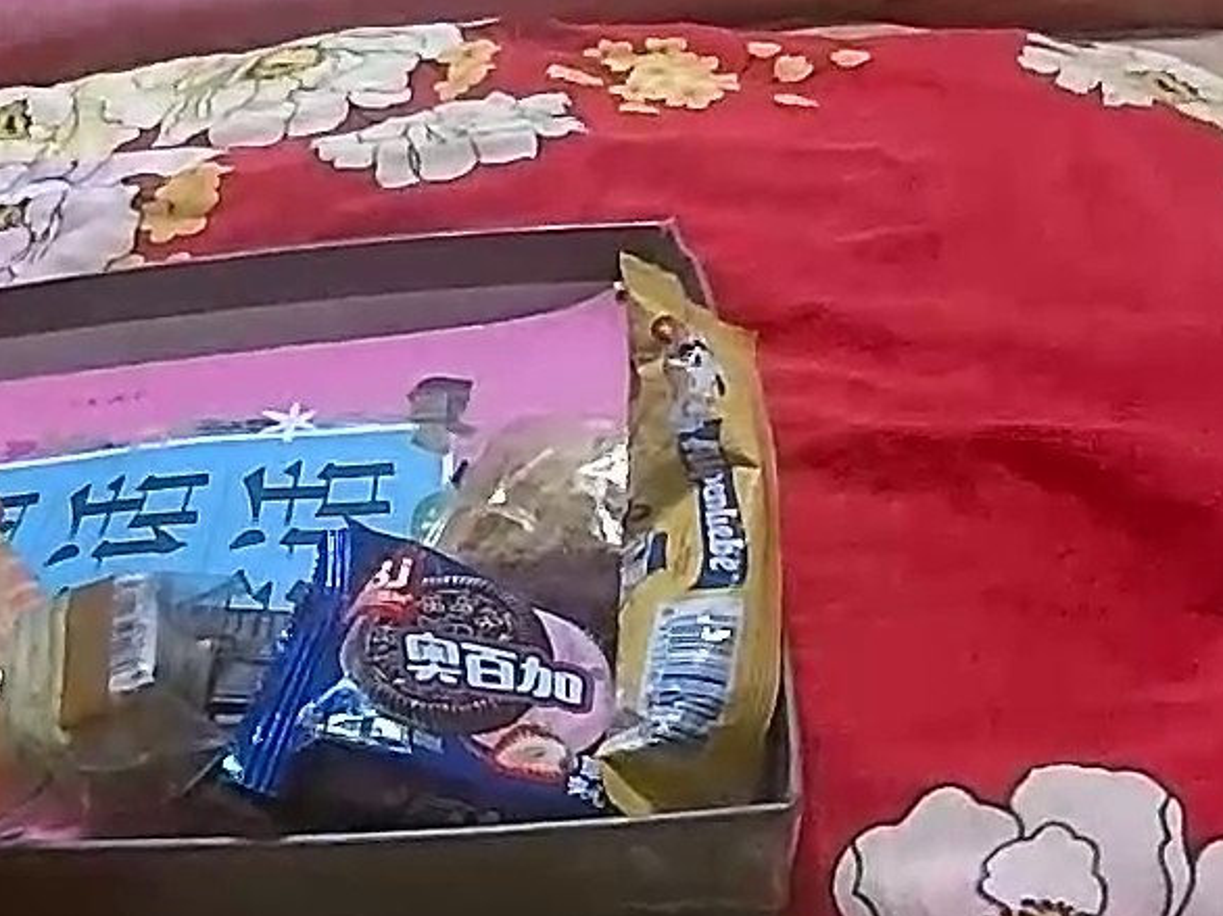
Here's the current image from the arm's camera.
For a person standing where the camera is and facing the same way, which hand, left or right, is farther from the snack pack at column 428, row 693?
right
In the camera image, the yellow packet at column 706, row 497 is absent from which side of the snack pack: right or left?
left
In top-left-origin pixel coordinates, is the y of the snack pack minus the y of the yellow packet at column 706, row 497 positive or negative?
positive
